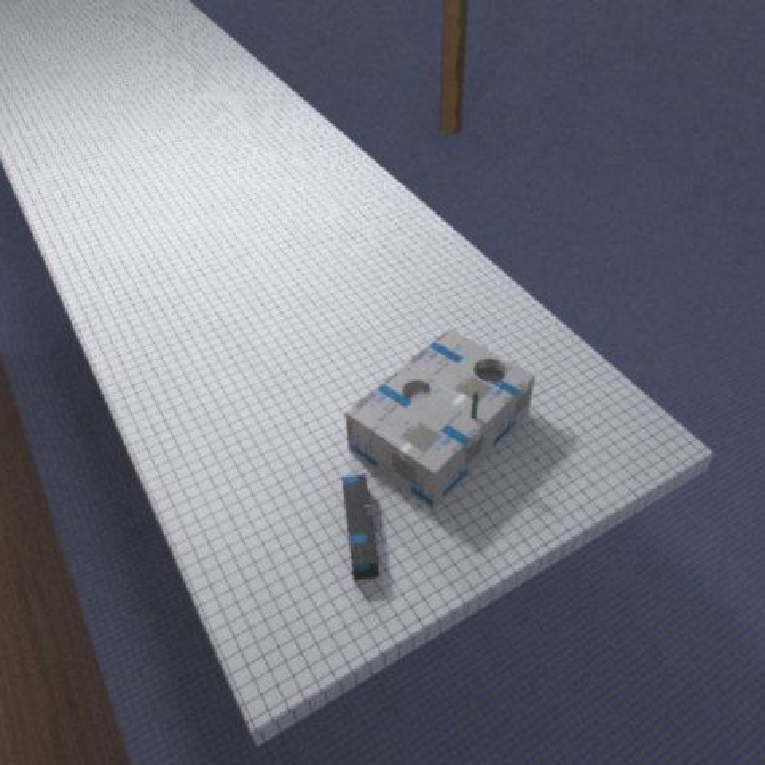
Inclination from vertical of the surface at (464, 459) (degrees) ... 0
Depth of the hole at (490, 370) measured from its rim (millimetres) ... 21
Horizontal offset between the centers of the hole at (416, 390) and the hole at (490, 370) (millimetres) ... 80
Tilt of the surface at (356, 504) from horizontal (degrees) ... 0
